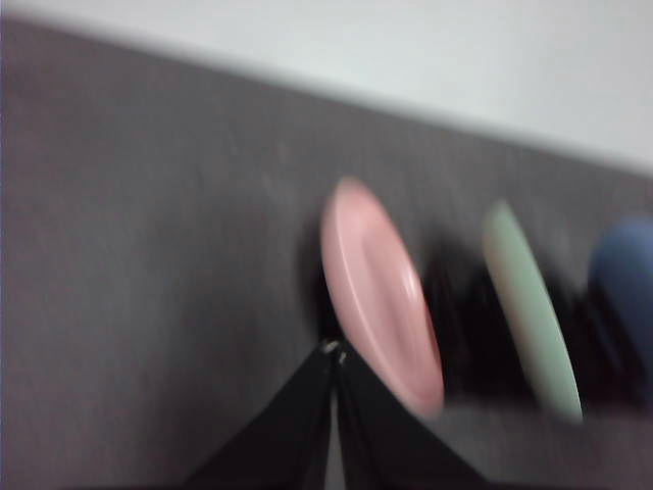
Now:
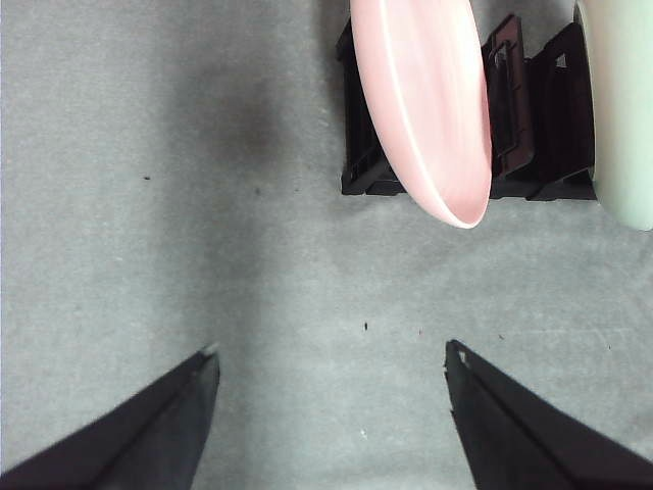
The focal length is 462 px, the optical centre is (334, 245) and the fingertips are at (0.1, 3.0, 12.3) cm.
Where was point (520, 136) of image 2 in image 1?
[459, 346]
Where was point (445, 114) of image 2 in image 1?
[398, 328]
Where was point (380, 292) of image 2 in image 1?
out of view
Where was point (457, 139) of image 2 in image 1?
[410, 346]
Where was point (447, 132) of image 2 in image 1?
[401, 340]
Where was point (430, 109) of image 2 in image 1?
[384, 322]
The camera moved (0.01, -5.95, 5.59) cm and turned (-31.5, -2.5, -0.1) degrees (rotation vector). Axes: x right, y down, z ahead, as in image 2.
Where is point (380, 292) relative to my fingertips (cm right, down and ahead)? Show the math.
Match in image 1: out of view, so can't triangulate
Depth by eye ≈ 34.3 cm
Right of the camera = (x - centre x) × depth / focal length = (380 - 334) × 34.3 / 462 = 3.4 cm
Down from the camera = (y - centre y) × depth / focal length = (292 - 245) × 34.3 / 462 = 3.5 cm
From the fingertips = (right, down, depth) - fingertips = (3.4, 3.5, 34.3) - (0.1, 3.0, 12.3) = (3.3, 0.5, 22.0) cm
Between the fingers? no
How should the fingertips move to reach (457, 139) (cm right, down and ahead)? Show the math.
Match in image 1: (410, 346)
Lens distortion: small
With the camera's turn undone = (410, 346) rotated by (31.5, 2.5, 0.1) degrees = (434, 84)
Parallax in y = 84 - 139 = -55 px
Pixels from centre = 84 - 245 = -161 px
Depth = (focal length × move down - pixels from centre × move ahead) / parallax = (462 × (-5.95) - (-161) × 5.59) / (-55) = (-2748.9 - (-899.99)) / (-55) = -1848.91 / (-55) = 33.6 cm
Right of the camera = (x - centre x) × depth / focal length = (457 - 334) × 33.6 / 462 = 8.9 cm
Down from the camera = (y - centre y) × depth / focal length = (139 - 245) × 33.6 / 462 = -7.7 cm
From the fingertips = (right, down, depth) - fingertips = (8.9, -7.7, 33.6) - (0.1, 3.0, 12.3) = (8.8, -10.7, 21.3) cm
Between the fingers? no
